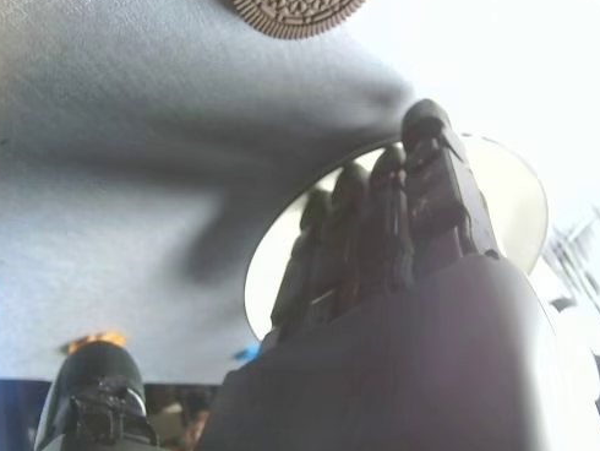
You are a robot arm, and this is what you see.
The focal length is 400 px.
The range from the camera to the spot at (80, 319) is 254 mm.
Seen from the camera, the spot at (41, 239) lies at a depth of 168 mm.
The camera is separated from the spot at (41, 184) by 141 mm.
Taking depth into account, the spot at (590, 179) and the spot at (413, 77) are 306 mm apart.
